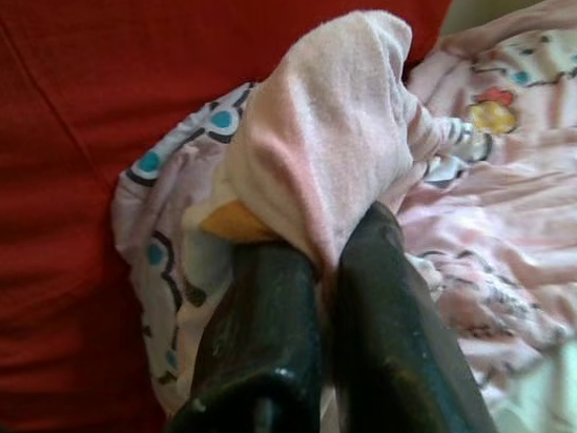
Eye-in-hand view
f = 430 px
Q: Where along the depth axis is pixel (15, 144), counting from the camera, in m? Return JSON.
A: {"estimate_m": 0.390}
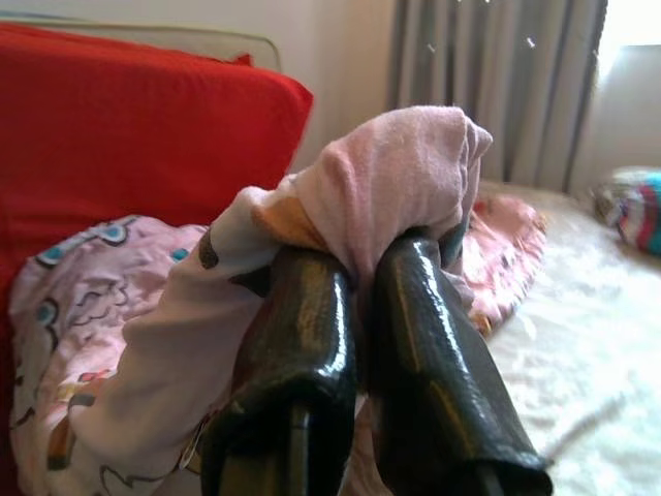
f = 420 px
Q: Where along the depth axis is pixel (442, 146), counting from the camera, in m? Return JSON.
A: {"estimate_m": 0.088}
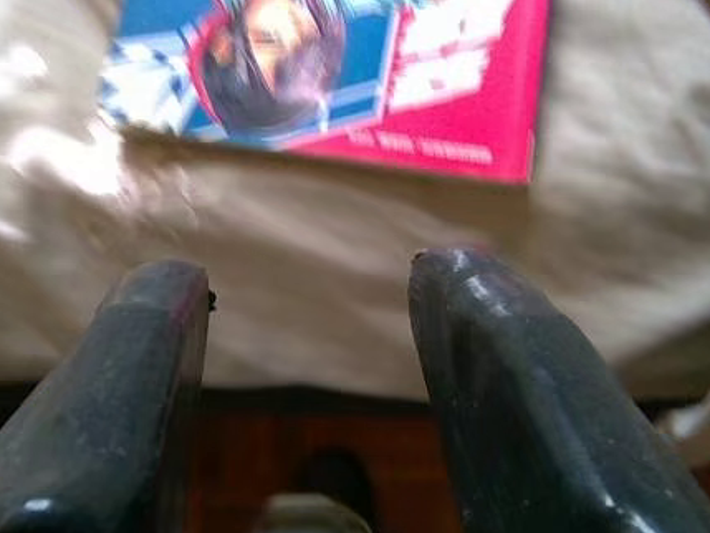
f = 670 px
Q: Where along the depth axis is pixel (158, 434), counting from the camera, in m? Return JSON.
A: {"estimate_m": 0.060}
